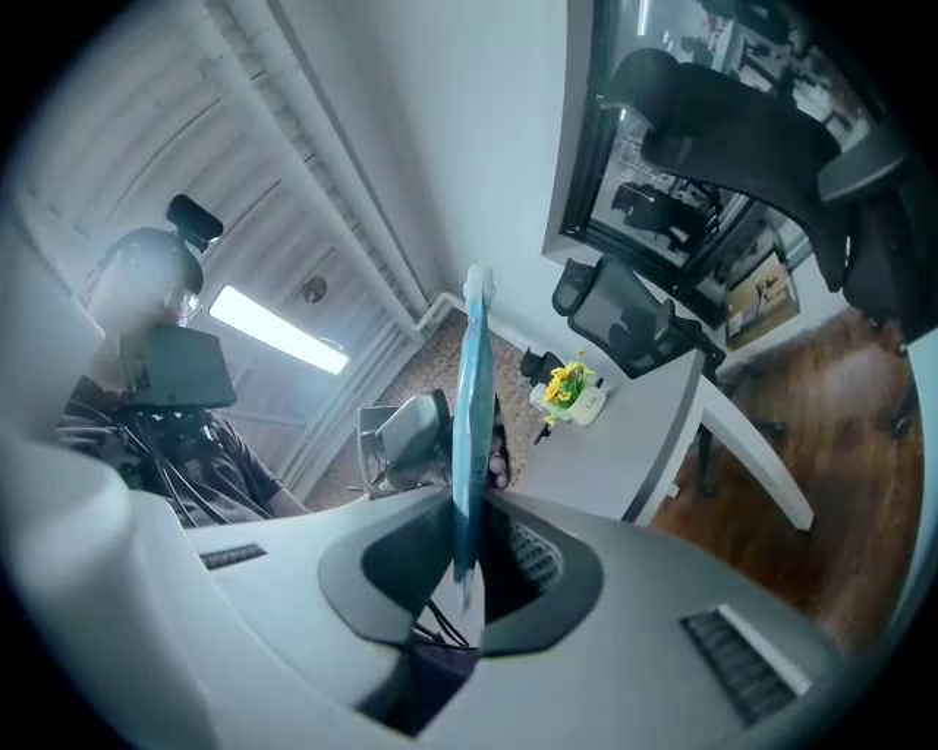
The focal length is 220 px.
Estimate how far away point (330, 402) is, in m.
2.09
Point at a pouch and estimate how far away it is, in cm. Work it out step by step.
Pixel: (469, 424)
Opposite edges: (453, 437), (491, 439)
Apparent size = √((491 − 453)² + (439 − 437)²) = 38 px
Actual size ≈ 1.5 cm
Depth = focal length × actual size ÷ apparent size = 220 × 1.5 ÷ 38 = 8.7 cm
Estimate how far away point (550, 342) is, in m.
2.07
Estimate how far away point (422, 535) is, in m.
0.08
